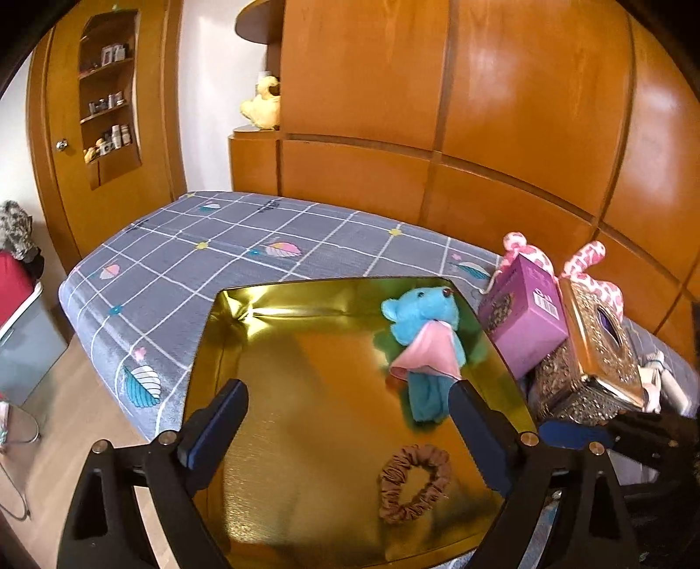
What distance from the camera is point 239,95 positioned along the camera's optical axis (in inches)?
38.39

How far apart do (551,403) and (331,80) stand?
656 mm

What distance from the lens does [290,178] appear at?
0.618m

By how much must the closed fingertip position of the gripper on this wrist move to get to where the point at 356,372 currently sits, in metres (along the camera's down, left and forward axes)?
(0.031, -0.009, 0.131)

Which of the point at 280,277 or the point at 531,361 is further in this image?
the point at 280,277

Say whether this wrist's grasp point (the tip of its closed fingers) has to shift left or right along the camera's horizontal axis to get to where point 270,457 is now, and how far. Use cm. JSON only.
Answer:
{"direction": "left", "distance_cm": 6.3}

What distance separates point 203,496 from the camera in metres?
0.143

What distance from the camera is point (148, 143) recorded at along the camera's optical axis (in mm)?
1077

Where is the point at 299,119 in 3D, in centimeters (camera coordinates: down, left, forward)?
(-43.4, 11.1, 51.2)

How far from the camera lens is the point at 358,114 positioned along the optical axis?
0.455 m

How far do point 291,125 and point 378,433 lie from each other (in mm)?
648

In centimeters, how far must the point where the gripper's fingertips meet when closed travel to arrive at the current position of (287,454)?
12.0

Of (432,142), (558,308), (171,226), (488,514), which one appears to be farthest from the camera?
(171,226)

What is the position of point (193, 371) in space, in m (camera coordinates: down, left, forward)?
(0.054, 0.126, 0.190)

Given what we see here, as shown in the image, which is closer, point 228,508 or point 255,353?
point 228,508

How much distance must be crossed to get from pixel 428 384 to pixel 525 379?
0.134 m

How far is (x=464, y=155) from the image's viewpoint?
16.64 inches

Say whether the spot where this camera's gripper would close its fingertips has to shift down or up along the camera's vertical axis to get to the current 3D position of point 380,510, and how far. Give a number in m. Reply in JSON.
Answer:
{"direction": "down", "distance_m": 0.115}

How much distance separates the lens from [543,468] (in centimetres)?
5.1

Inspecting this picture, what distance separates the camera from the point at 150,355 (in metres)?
0.249

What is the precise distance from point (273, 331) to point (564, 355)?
305 millimetres

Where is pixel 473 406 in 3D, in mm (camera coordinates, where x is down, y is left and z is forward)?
(37, -46, 86)

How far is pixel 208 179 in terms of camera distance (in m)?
1.398

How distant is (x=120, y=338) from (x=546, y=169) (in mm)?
746

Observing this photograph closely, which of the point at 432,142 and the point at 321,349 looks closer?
the point at 321,349

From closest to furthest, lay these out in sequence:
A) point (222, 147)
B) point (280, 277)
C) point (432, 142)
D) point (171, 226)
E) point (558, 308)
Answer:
point (558, 308), point (280, 277), point (432, 142), point (171, 226), point (222, 147)

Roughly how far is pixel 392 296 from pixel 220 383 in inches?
8.25
